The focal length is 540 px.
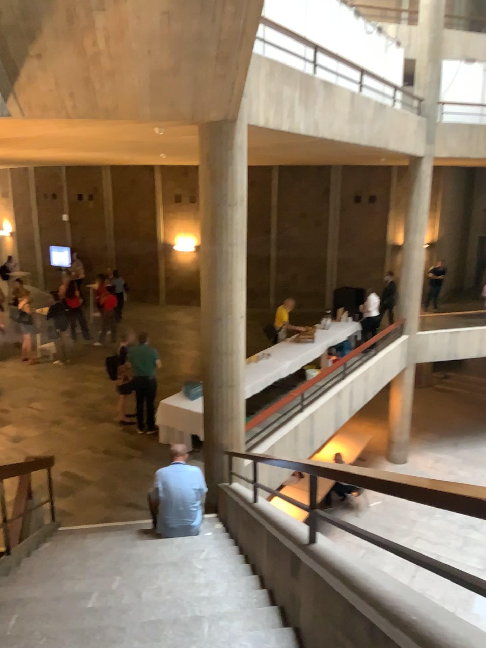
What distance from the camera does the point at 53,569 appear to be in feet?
13.7

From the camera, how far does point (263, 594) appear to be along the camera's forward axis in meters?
3.36

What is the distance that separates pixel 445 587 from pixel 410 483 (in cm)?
51

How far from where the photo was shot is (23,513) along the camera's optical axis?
4805mm

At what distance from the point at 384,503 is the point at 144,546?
305 cm

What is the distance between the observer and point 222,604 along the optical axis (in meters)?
3.19

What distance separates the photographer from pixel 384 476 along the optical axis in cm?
173

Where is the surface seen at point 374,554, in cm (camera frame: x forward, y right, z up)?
(231, 56, -101)

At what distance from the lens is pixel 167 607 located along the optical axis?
319 cm

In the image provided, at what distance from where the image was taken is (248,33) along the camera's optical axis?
4.50 meters

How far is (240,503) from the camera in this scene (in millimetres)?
4477

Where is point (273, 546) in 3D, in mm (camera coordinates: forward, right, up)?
(3279, 189, -1388)

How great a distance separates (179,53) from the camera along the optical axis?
4.53 metres

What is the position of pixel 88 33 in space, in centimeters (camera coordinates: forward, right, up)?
(432, -122, 226)

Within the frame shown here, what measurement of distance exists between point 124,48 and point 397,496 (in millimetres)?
4212
